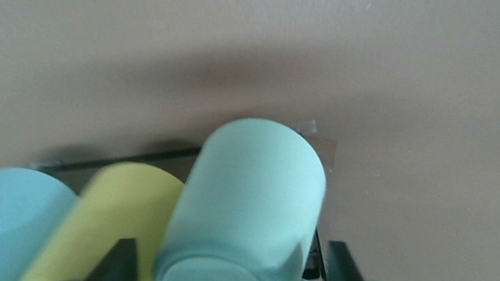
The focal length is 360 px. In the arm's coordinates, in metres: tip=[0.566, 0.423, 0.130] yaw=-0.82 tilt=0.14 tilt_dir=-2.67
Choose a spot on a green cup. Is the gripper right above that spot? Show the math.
Green cup: pixel (238, 242)
Where the gripper would land: (235, 252)
Offset right in the picture ≈ 0.003 m
Offset up in the picture ≈ 0.016 m
Picture right, in the arm's axes = (cos(yaw), sin(yaw)) = (cos(-0.82), sin(-0.82)) = (0.682, -0.731)
Picture up, in the arm's axes = (-sin(yaw), cos(yaw)) = (0.731, 0.682)
Move = offset right × picture right + offset up × picture up = 0.003 × (0.682, -0.731) + 0.016 × (0.731, 0.682) = (0.014, 0.009) m
Goal = tip + move = (0.566, 0.423) + (0.014, 0.009) = (0.580, 0.432) m
Length of the move = √(0.014² + 0.009²) = 0.017 m
Lined up (within 0.02 m)? 0.017 < 0.02, so yes
